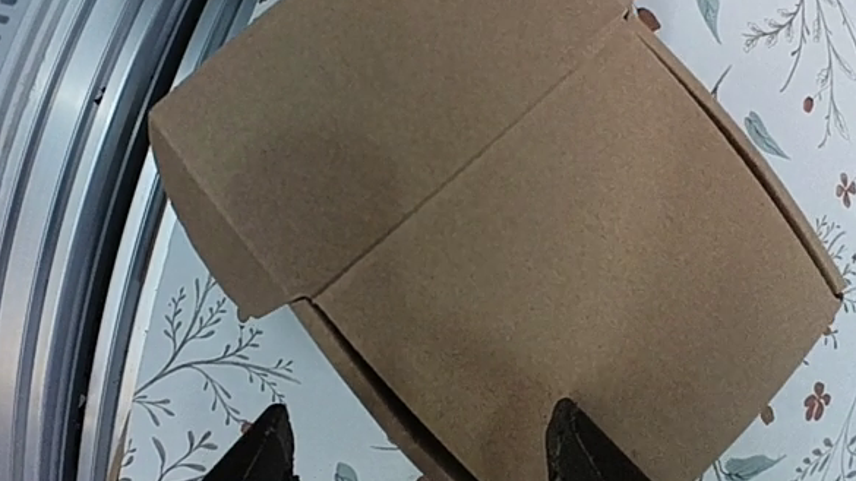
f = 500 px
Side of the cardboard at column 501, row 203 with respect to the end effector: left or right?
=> right
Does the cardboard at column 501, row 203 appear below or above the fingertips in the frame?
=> above
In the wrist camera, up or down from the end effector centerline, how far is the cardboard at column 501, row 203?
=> up: 3.5cm
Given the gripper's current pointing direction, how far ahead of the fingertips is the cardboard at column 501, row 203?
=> approximately 3.3cm
